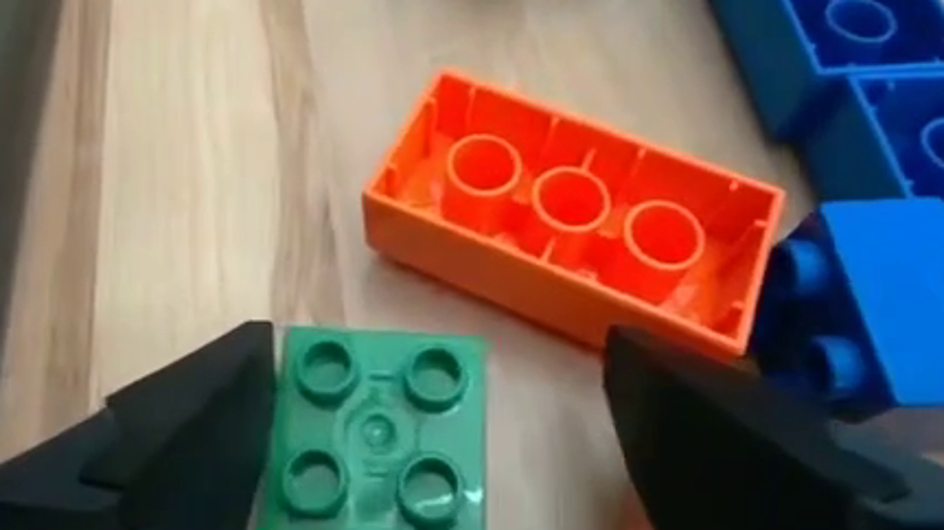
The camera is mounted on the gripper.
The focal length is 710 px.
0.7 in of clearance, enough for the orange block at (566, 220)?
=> no
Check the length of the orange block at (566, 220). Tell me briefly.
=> The length of the orange block at (566, 220) is about 2.3 in.
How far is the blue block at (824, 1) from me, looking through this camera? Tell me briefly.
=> The blue block at (824, 1) sits 5.5 in from the camera.
